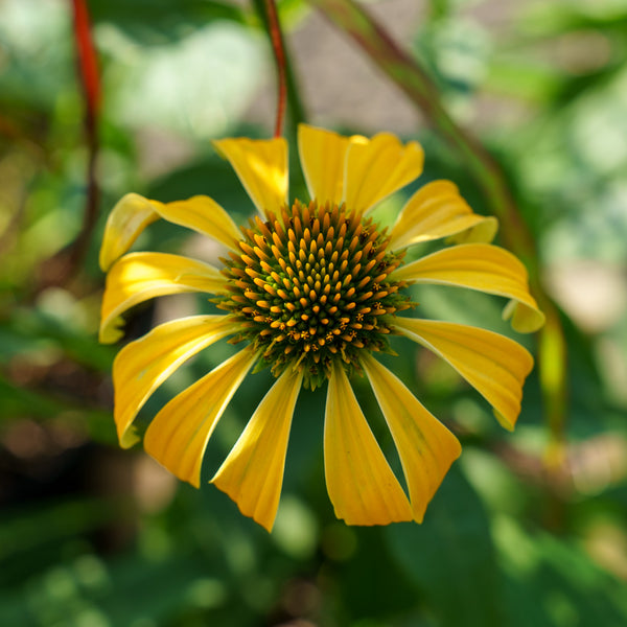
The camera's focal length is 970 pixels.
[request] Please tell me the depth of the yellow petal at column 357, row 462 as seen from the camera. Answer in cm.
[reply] 15.3
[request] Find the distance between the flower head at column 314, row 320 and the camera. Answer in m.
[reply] 0.168
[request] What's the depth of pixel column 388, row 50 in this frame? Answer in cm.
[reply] 18.1
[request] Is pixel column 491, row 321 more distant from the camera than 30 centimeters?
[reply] No
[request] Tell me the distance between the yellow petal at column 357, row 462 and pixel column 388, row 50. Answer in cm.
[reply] 7.8
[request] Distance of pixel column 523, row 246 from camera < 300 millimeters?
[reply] Yes
